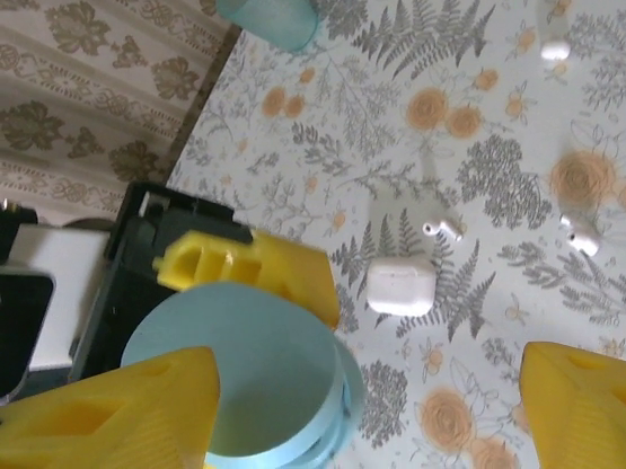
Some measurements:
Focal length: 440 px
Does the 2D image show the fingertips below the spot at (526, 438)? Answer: no
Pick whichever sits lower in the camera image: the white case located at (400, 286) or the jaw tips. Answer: the jaw tips
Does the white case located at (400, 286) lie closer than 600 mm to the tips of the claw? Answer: yes
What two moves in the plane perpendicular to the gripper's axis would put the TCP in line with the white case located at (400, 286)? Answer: right by 29 mm / down by 134 mm
